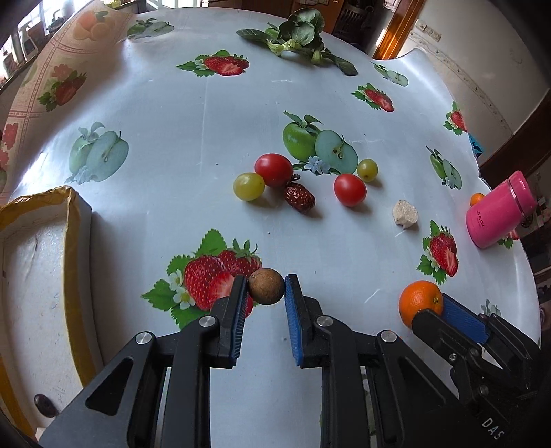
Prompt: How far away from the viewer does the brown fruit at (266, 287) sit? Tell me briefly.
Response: The distance from the camera to the brown fruit at (266, 287) is 0.107 meters.

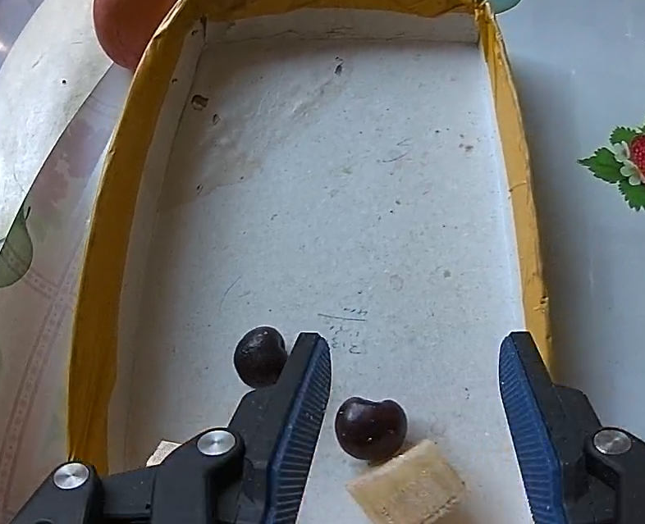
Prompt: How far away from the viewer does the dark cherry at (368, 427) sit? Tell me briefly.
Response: The distance from the camera to the dark cherry at (368, 427) is 0.187 meters.

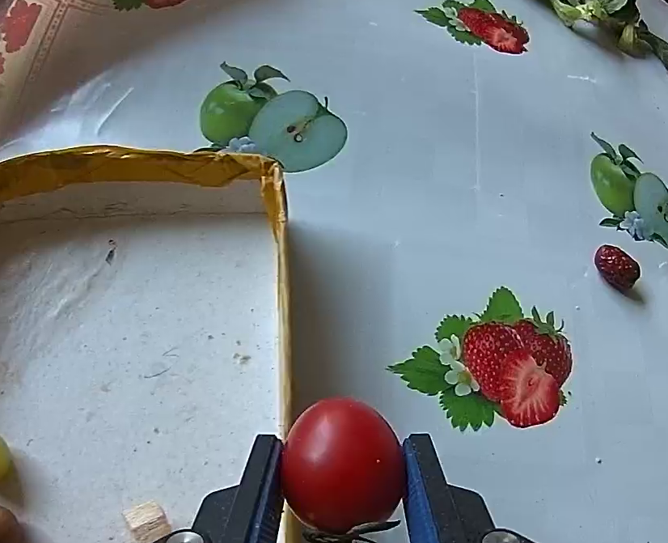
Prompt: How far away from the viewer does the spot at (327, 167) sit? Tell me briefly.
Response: The distance from the camera to the spot at (327, 167) is 0.280 meters.

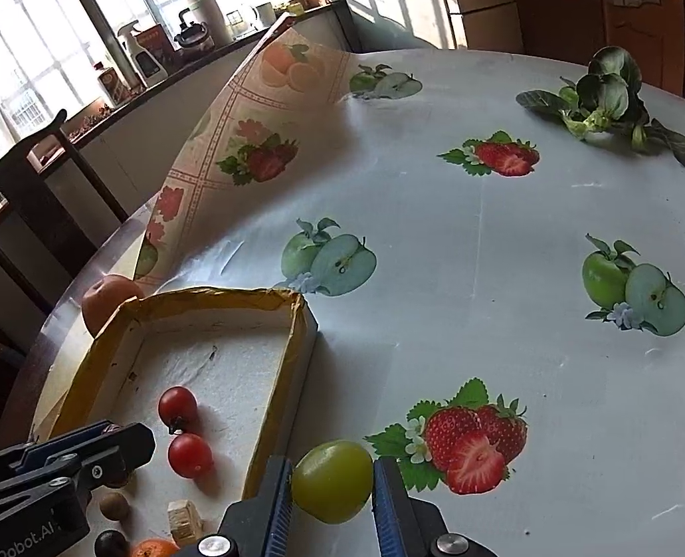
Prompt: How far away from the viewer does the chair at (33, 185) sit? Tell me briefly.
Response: The distance from the camera to the chair at (33, 185) is 0.900 meters.

